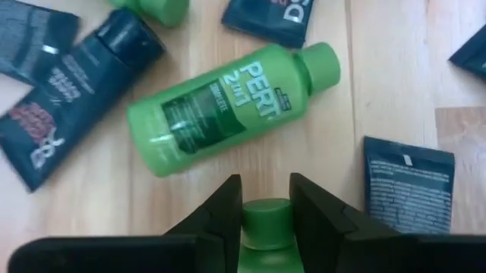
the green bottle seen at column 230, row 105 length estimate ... 9.8 cm
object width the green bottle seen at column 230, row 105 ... 3.4 cm
